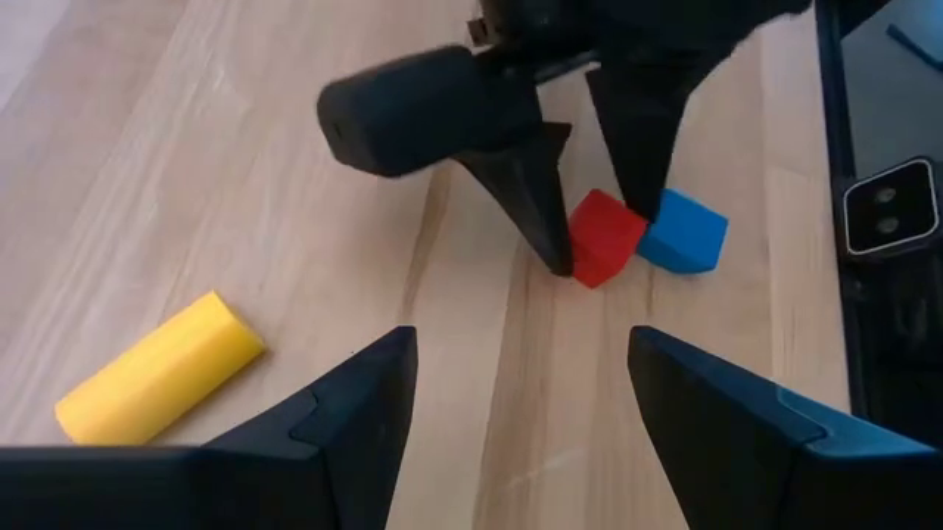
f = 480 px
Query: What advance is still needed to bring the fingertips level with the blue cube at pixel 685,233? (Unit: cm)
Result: 12.3 centimetres
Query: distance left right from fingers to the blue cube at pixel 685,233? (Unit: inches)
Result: right: 3.5 inches
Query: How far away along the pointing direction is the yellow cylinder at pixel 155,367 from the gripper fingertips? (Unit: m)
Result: 0.042 metres
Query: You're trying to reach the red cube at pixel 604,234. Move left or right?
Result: right
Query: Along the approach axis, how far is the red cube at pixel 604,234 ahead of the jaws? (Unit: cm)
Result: 10.4 centimetres
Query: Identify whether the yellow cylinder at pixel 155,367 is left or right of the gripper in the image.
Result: left
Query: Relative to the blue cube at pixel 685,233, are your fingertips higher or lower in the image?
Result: lower
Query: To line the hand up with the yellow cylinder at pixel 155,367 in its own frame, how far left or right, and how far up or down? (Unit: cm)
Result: left: 11.8 centimetres; down: 3.0 centimetres
